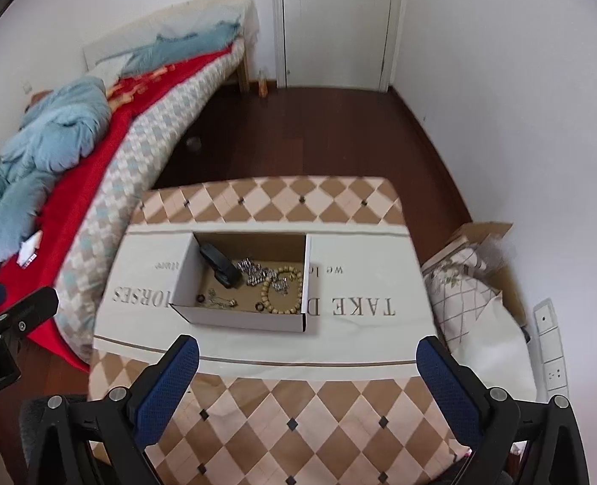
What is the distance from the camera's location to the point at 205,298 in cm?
38.6

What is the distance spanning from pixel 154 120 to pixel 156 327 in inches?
28.78

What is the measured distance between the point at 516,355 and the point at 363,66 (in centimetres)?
216.8

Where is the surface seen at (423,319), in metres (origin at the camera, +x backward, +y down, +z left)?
(-0.358, 0.117, -0.193)

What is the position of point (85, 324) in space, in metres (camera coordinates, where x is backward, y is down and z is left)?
(-0.384, 0.154, 0.440)

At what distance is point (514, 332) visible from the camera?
539mm

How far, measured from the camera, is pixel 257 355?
1.101ft

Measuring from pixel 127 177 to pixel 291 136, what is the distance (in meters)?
1.05

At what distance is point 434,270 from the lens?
67.9 centimetres

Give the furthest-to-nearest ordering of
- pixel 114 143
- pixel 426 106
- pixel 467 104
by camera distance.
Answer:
pixel 426 106 → pixel 467 104 → pixel 114 143

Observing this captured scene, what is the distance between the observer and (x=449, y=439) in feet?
0.80

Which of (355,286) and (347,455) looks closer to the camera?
(347,455)

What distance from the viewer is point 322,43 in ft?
5.30

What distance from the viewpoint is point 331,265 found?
1.373 ft

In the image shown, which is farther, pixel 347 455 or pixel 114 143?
pixel 114 143

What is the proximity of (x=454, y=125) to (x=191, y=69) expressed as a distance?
1357 millimetres

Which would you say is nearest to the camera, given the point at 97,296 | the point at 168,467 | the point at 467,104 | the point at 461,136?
the point at 168,467

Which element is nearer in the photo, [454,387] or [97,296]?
[454,387]

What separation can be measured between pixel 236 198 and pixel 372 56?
196.6 cm

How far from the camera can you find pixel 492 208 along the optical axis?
2.646 feet

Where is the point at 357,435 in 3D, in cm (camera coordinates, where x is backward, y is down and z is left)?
(-26.5, 24.7, -7.6)

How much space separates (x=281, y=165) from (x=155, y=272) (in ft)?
3.22

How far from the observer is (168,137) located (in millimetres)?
743
